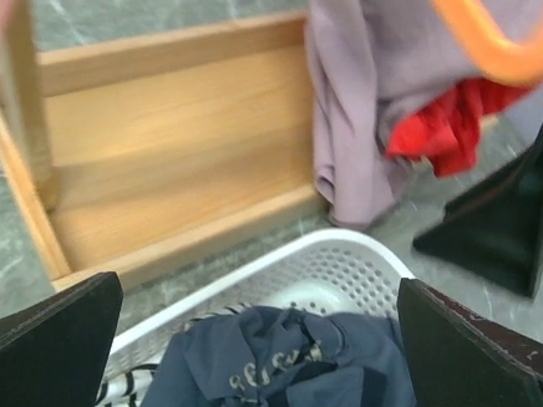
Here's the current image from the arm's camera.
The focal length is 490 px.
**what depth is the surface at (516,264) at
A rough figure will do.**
266 millimetres.

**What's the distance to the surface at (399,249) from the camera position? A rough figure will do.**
560 millimetres.

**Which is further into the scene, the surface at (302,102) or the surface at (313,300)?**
The surface at (302,102).

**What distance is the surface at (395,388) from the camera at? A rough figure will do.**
329 millimetres.

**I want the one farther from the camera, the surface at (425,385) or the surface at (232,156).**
The surface at (232,156).

